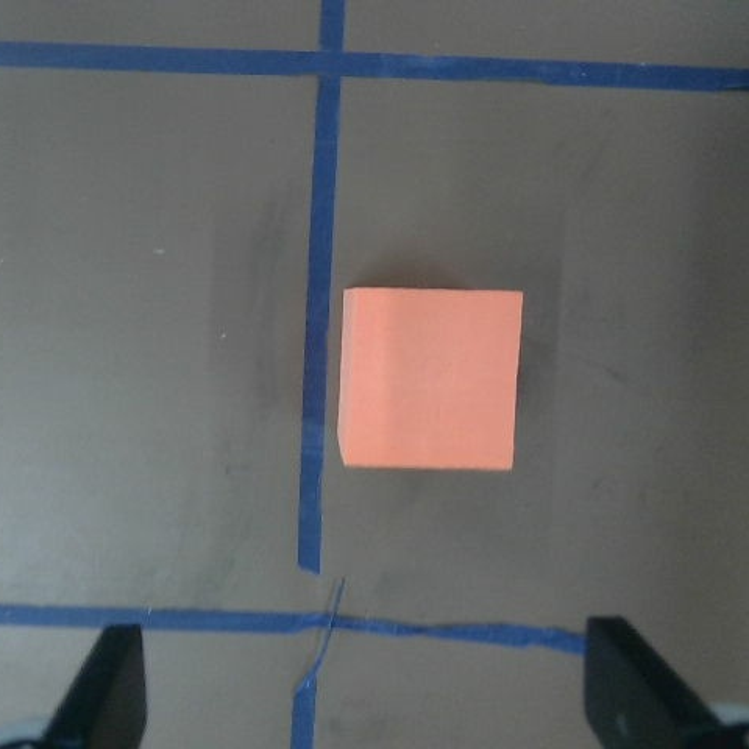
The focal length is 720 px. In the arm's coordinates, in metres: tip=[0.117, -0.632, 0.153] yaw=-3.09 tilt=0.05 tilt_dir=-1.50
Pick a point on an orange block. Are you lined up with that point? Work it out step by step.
Orange block: pixel (429, 354)
Going straight down, the gripper lands at: (335, 492)
Offset right in the image ~ 0.030 m
Offset up in the image ~ 0.061 m
Image right, in the arm's axes = (cos(yaw), sin(yaw)) = (cos(-3.09), sin(-3.09)) = (-0.999, -0.052)
Image up, in the arm's axes = (-sin(yaw), cos(yaw)) = (0.052, -0.999)
Move = offset right * image right + offset up * image up = 0.030 * (-0.999, -0.052) + 0.061 * (0.052, -0.999) = (-0.027, -0.062) m
Target = tip + move = (0.117, -0.632) + (-0.027, -0.062) = (0.090, -0.694) m
Distance to move = sqrt((-0.027)**2 + (-0.062)**2) = 0.068 m
Lined up (within 0.02 m)? 0.068 >= 0.02, so no
